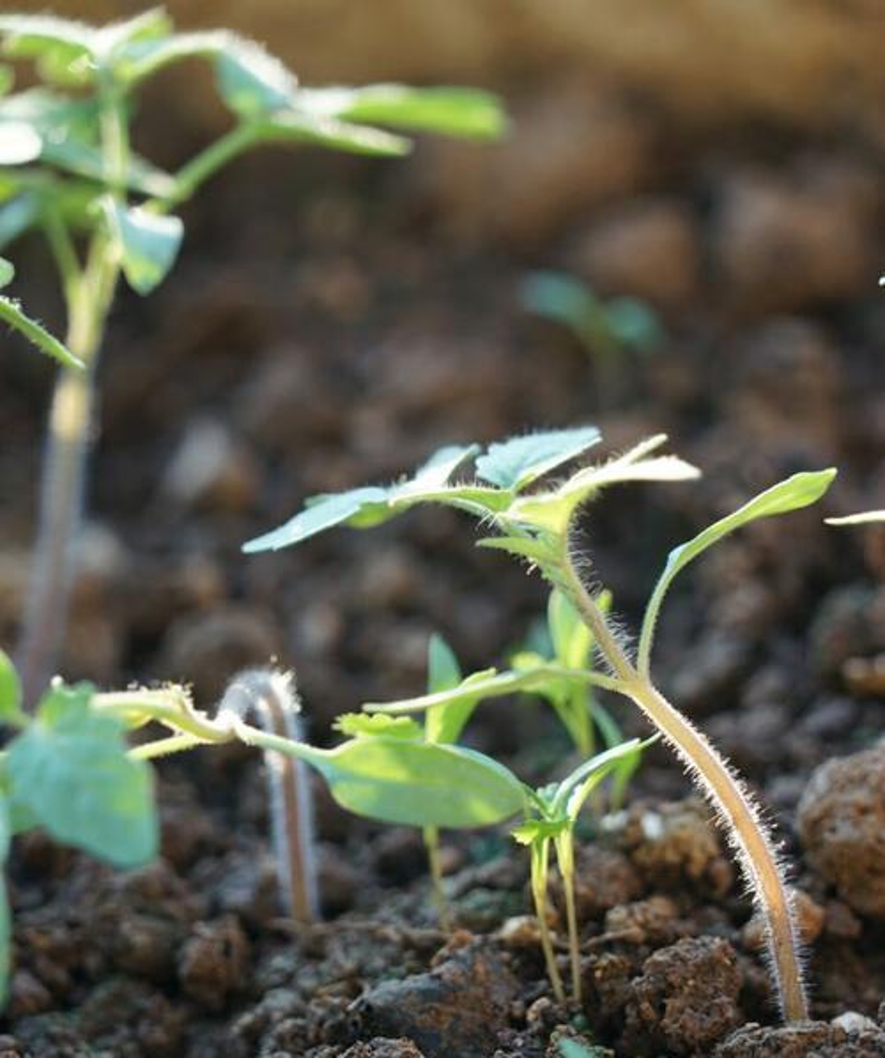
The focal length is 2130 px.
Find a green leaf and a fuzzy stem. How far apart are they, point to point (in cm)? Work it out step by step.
Green leaf: at (416, 782), depth: about 22.3 cm
Fuzzy stem: at (719, 797), depth: about 23.9 cm
Offset in the image plane: about 3.4 cm
Depth offset = 23.9 - 22.3 = 1.6 cm
Straight-line distance = sqrt(offset in the image plane^2 + depth offset^2) = sqrt(3.4^2 + 1.6^2) = 3.8 cm
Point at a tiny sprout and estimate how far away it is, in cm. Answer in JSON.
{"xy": [563, 570], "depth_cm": 23.4}
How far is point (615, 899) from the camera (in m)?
0.274
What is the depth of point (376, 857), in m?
0.309
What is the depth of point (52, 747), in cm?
20.9
